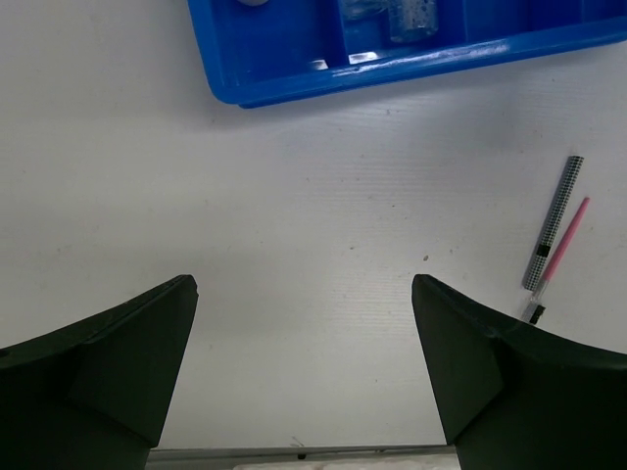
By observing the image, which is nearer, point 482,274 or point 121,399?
point 121,399

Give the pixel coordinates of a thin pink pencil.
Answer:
[566,238]

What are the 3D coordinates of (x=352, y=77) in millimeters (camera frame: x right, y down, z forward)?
(23, -103, 242)

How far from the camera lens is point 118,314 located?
0.10 meters

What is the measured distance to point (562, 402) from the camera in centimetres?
5.8

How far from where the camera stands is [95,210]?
13.12 inches

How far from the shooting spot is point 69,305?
352 millimetres

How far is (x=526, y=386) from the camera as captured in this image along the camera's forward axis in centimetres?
6.7

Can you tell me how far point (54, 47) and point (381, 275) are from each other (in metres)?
0.33

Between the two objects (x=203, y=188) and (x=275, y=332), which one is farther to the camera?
(x=275, y=332)

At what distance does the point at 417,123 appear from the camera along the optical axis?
0.33 meters

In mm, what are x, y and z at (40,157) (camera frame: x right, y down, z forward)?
(-233, -71, 321)

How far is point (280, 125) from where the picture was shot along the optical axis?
0.33m

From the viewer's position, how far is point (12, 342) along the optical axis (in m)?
0.36

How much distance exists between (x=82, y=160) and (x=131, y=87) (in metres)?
0.07

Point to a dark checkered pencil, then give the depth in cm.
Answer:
(554, 220), 35.4 cm

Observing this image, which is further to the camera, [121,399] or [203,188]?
[203,188]

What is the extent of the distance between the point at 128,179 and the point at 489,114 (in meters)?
0.32

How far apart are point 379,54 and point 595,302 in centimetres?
31.8
